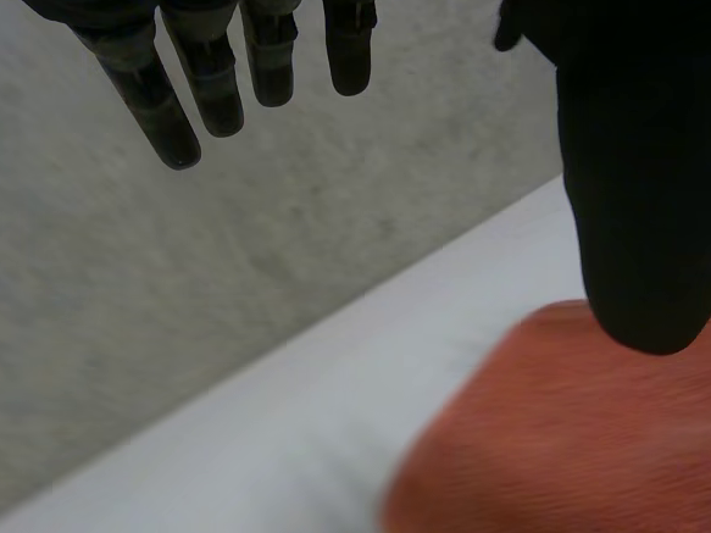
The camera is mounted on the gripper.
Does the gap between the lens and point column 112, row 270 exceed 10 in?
yes
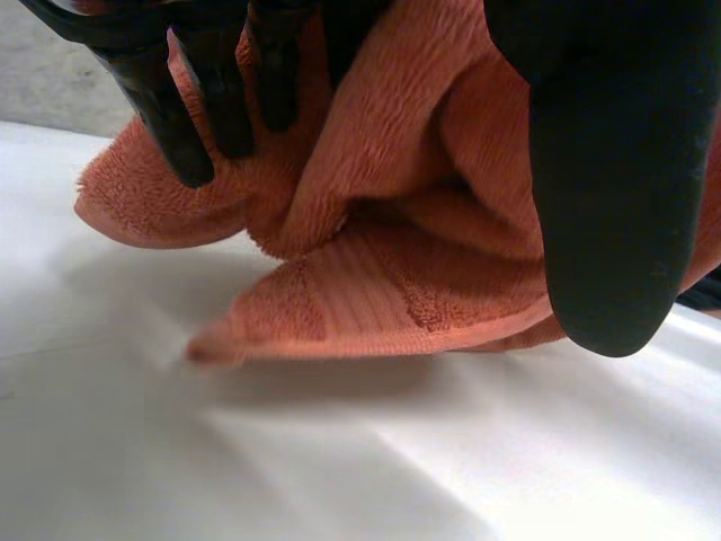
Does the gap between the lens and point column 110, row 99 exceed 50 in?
no
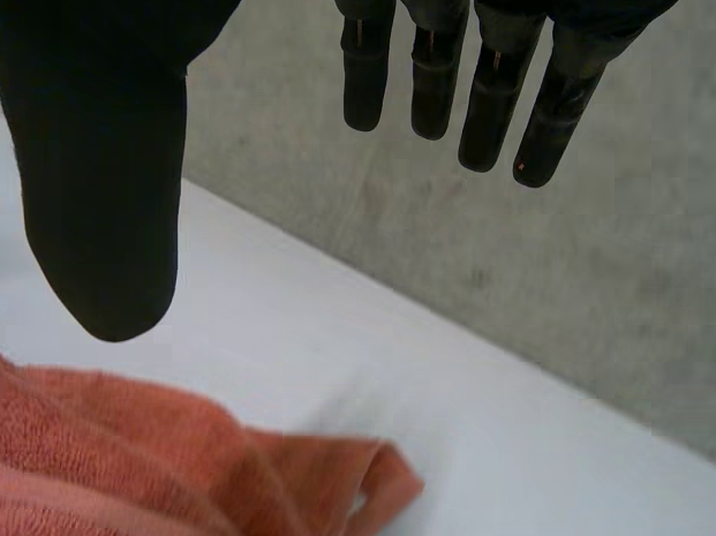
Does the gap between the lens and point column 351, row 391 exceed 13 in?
yes
